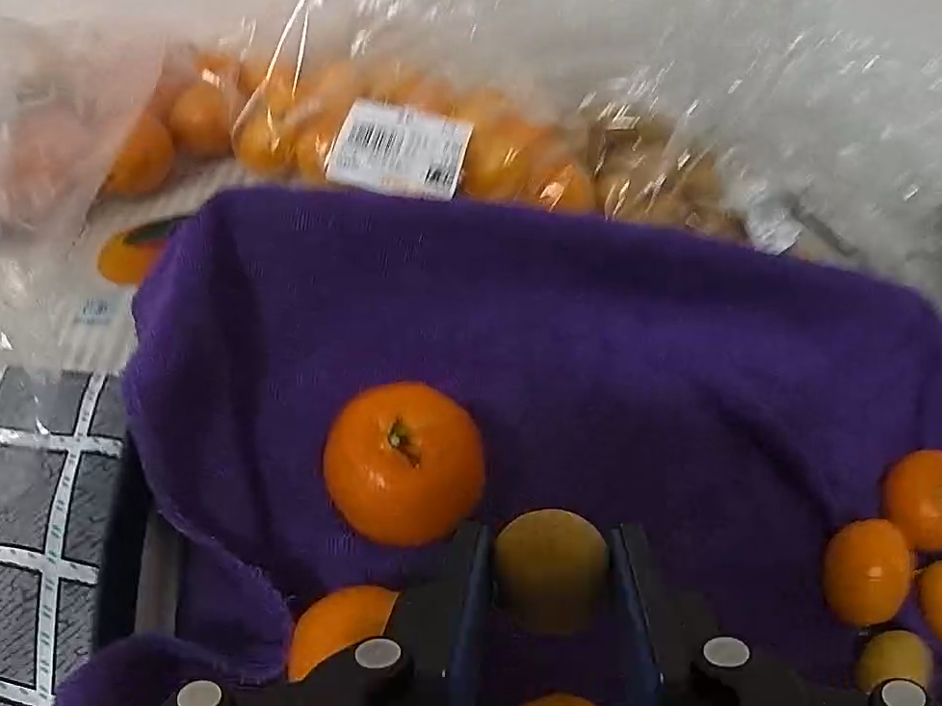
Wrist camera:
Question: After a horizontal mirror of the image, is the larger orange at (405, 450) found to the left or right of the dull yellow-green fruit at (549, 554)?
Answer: Right.

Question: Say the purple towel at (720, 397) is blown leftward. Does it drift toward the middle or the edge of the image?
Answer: The middle.

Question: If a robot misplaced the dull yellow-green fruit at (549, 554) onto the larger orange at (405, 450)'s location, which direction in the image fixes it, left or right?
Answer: Right.

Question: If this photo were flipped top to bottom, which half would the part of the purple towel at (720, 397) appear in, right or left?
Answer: Right.

